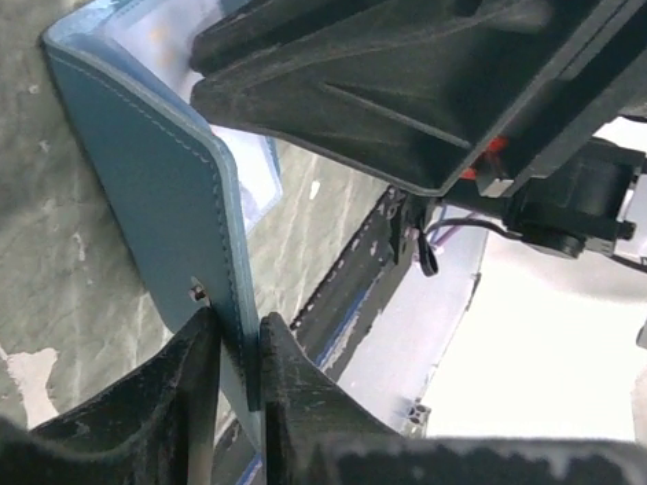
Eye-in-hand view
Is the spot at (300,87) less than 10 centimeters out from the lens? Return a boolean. false
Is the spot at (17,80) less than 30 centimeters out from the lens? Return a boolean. true
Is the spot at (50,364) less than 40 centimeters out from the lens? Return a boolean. true
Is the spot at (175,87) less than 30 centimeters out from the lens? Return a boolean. true
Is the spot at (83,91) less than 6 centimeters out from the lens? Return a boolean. false
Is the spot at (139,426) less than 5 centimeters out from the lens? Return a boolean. false
